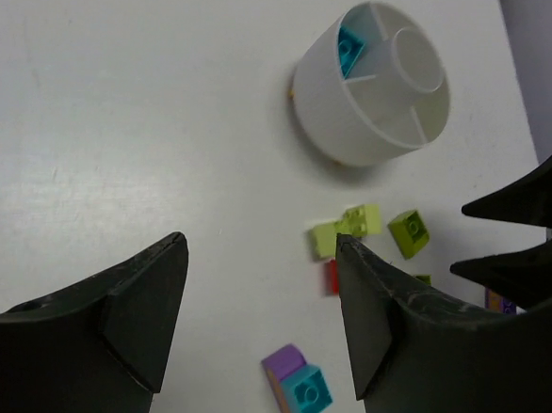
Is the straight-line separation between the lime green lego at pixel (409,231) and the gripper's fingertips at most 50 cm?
yep
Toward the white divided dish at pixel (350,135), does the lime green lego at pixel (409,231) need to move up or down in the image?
up
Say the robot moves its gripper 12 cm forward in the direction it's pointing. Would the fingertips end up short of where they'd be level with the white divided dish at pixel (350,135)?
yep
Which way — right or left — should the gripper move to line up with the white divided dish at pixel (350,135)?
right
